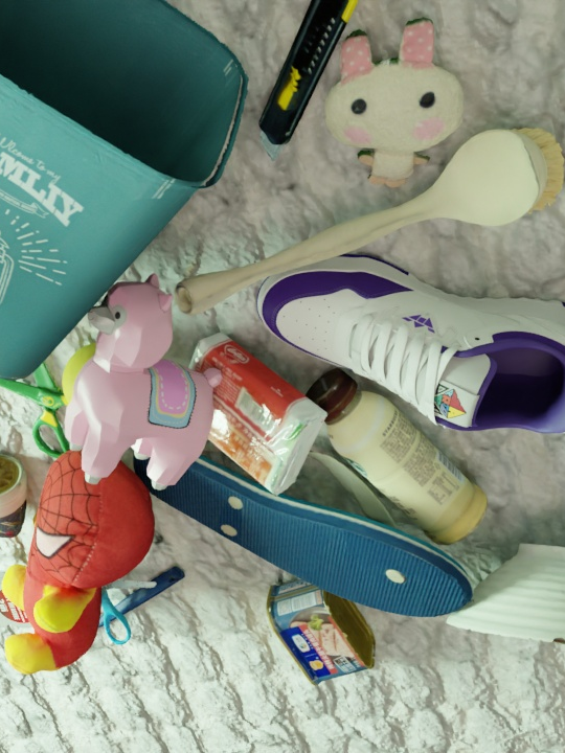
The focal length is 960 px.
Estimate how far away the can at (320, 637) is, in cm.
86.1
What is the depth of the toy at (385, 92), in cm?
61.9
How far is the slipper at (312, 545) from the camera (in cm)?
79.3
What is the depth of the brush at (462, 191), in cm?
64.8
